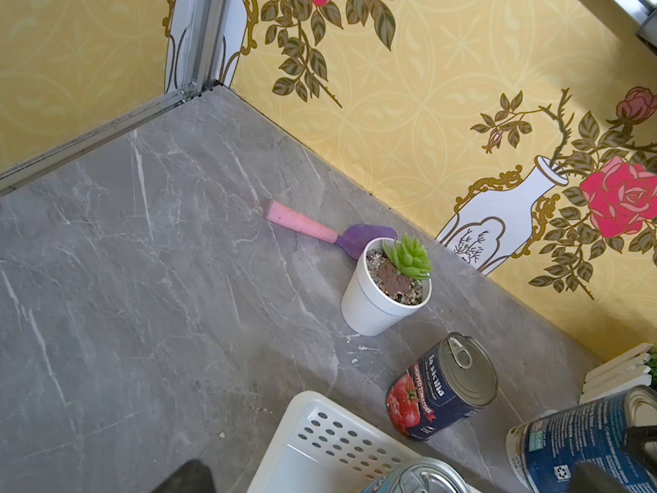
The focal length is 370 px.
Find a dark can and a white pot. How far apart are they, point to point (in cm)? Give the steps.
Dark can: pixel (446, 386), depth ≈ 35.0 cm
White pot: pixel (372, 310), depth ≈ 42.2 cm
Offset across the image ≈ 9.4 cm
Depth offset = 42.2 - 35.0 = 7.2 cm
Straight-line distance = √(offset across the image² + depth offset²) = √(9.4² + 7.2²) = 11.8 cm
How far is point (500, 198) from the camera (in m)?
0.622
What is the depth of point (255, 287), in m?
0.425
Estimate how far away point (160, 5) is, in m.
0.470
